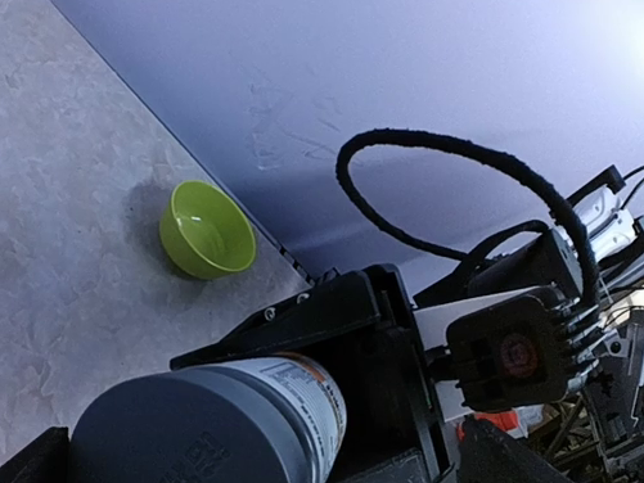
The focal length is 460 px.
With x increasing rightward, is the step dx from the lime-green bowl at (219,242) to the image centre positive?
Yes
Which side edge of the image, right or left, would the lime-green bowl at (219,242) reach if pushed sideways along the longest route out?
Right
